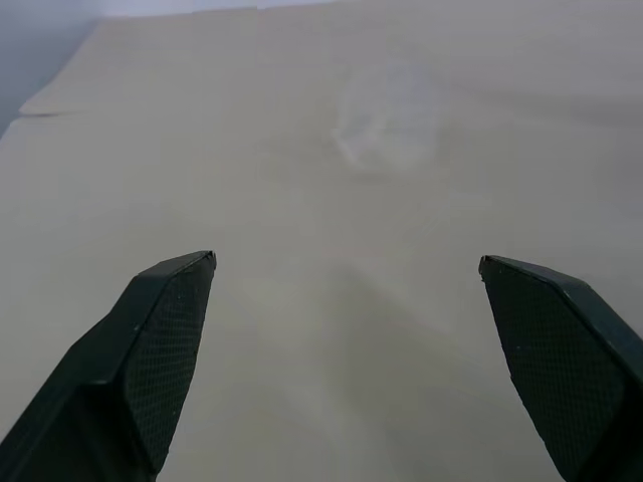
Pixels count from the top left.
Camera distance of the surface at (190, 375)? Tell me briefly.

Roughly 8.2 cm from the viewpoint.

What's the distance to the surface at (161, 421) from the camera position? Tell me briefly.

Roughly 6.8 cm from the viewpoint.

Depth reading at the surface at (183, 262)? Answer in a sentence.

That's 8.4 cm.

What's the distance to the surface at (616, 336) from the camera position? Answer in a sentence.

The depth is 6.1 cm.

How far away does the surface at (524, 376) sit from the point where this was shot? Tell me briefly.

Roughly 8.0 cm.

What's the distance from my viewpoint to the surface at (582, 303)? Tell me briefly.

Close to 6.7 cm.

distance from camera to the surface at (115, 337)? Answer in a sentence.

The depth is 6.0 cm.

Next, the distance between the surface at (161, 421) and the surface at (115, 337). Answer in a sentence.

That's roughly 1.8 cm.

